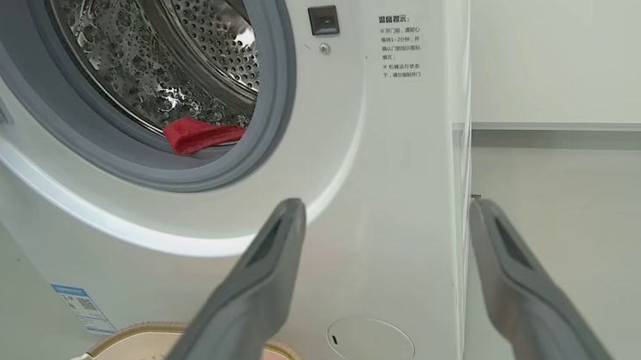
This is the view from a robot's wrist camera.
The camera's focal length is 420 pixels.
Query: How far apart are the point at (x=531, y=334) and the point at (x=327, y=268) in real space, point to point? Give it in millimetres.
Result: 371 mm or so.
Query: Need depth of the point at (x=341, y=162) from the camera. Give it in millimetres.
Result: Looks like 371 mm.
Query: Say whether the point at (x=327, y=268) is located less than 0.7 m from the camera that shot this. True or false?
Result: true
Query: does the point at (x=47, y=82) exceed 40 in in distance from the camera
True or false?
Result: false
